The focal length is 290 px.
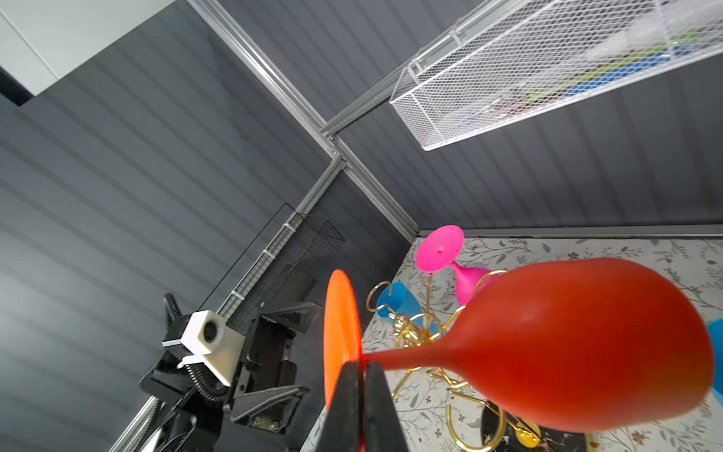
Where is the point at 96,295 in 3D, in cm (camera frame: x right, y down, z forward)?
(-56.8, 13.9, 61.7)

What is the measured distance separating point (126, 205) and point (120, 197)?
1.9cm

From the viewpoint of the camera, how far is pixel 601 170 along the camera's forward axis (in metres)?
0.500

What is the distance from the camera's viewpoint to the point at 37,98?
1.880 feet

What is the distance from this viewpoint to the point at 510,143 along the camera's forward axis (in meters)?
0.562

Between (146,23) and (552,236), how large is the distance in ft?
3.469

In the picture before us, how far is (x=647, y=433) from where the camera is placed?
370mm

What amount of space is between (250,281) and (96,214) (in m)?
0.354

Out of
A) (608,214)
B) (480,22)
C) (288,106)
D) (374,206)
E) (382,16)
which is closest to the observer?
(480,22)

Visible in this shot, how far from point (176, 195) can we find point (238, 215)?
0.146 m

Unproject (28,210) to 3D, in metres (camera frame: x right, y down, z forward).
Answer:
(-0.661, -0.029, 0.566)

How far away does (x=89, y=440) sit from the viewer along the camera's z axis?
23.98 inches

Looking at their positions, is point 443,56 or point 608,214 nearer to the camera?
point 443,56

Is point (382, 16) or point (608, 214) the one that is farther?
point (608, 214)

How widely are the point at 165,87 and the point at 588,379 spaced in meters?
0.890

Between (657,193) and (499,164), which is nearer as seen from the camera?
(657,193)

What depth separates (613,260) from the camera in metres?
0.141

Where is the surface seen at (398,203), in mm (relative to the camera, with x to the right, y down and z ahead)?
(129, -77, 998)

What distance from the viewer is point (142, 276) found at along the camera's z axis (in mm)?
659

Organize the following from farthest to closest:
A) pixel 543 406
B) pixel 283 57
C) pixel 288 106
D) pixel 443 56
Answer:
pixel 288 106 > pixel 283 57 > pixel 443 56 > pixel 543 406

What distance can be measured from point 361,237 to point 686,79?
0.772 metres

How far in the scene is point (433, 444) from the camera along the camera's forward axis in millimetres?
550

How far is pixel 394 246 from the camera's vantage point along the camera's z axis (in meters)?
1.044
